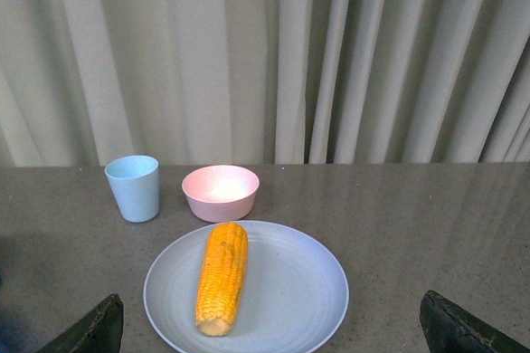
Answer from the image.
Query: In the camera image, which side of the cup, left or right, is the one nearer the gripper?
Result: Right
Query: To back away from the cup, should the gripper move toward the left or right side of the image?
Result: Right
